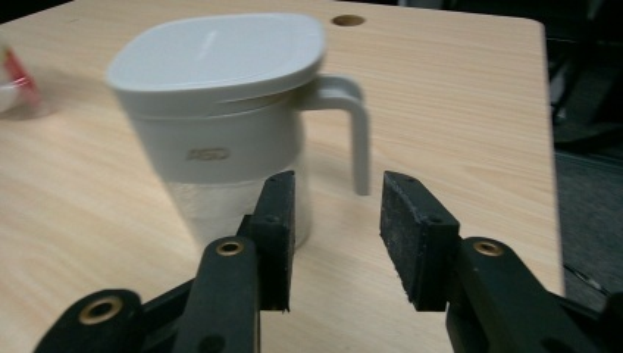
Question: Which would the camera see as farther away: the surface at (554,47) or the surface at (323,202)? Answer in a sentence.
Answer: Out of the surface at (554,47) and the surface at (323,202), the one further from the camera is the surface at (554,47).

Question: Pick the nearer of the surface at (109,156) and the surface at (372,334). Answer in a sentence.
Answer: Comparing how far the surface at (109,156) and the surface at (372,334) are from the camera, the nearer is the surface at (372,334).

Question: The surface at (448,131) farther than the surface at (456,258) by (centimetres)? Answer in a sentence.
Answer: The distance from the camera to the surface at (448,131) minus the distance to the surface at (456,258) comes out to 19.6cm.

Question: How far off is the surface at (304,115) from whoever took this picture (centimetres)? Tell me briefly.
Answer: Measured from the camera, the surface at (304,115) is 30.3cm away.

